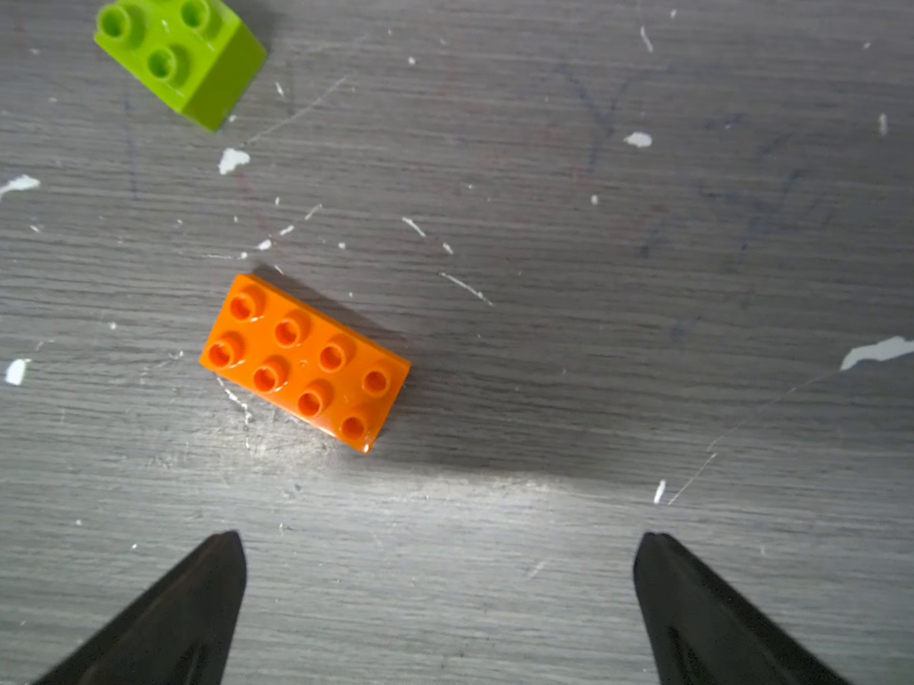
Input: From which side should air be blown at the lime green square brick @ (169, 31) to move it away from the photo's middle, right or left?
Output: right
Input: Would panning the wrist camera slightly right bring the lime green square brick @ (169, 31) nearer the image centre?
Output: no
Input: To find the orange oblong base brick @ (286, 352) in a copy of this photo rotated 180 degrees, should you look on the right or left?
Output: right
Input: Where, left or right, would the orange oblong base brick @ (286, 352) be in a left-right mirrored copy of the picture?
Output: right
